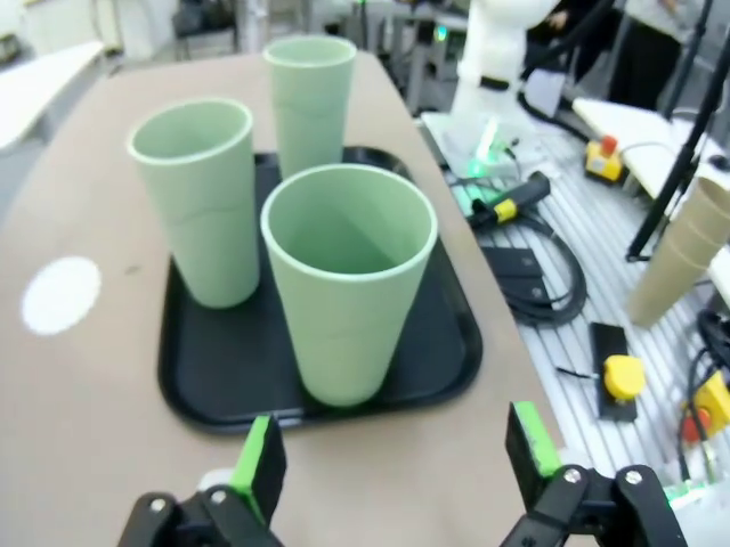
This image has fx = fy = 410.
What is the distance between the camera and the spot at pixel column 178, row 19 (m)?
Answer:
2.191
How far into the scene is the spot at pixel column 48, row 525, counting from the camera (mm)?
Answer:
207
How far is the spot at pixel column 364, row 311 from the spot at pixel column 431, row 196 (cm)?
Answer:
30.4
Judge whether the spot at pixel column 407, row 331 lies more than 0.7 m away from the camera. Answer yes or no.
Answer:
No
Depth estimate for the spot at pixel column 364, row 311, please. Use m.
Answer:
0.196
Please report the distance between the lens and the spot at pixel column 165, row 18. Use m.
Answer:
2.872
